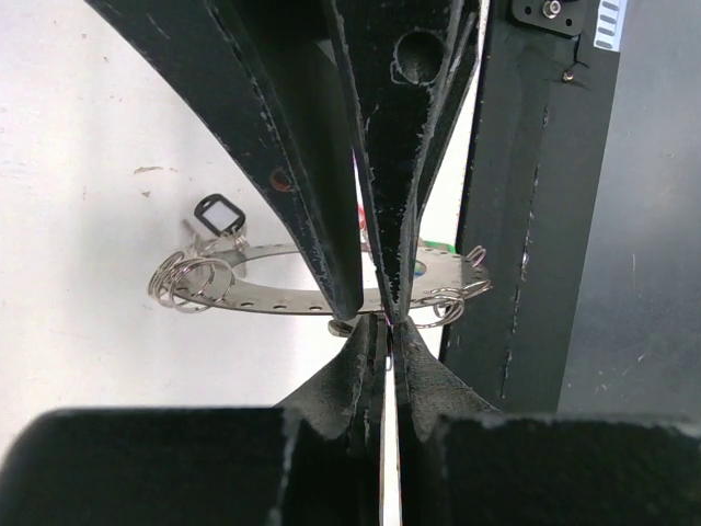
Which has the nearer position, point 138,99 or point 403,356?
point 403,356

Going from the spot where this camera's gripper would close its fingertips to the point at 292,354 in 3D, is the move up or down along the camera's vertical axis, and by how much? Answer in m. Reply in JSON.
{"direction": "down", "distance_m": 0.051}

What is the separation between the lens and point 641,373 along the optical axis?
46.0cm

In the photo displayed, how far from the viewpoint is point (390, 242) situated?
106mm

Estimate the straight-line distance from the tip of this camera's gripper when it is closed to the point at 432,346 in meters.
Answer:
0.263

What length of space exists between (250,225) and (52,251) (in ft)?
0.413

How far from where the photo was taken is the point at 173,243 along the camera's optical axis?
13.45 inches

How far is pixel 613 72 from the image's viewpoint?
15.56 inches

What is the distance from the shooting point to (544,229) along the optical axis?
1.330ft

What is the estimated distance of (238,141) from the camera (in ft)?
0.306

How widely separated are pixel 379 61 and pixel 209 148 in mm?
286

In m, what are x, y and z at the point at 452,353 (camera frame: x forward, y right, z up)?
(0.405, 0.089, -0.078)

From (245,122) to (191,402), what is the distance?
31.8 cm

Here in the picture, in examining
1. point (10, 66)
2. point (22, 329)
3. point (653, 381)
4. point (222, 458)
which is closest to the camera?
point (222, 458)

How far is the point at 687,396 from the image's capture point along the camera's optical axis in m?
0.482

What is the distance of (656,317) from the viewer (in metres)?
0.453

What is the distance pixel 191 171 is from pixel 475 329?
10.16 inches

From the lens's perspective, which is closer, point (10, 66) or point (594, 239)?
point (10, 66)

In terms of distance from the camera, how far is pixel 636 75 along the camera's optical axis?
1.319 ft

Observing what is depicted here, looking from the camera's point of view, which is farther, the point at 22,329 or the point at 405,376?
the point at 22,329

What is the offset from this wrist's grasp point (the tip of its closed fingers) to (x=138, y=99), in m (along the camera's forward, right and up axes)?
(0.174, -0.150, 0.126)

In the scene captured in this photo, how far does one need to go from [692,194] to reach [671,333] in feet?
0.472

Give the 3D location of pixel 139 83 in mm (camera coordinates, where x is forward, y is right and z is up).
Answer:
(321, -135, 116)

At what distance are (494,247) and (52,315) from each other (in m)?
0.330

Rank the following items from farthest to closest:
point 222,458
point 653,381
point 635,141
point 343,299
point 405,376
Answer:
1. point 653,381
2. point 635,141
3. point 343,299
4. point 405,376
5. point 222,458

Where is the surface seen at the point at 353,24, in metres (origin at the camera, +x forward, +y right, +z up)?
(0.069, 0.001, 0.034)

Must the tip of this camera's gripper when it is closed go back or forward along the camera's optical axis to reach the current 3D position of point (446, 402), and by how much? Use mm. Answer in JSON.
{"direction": "back", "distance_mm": 69}
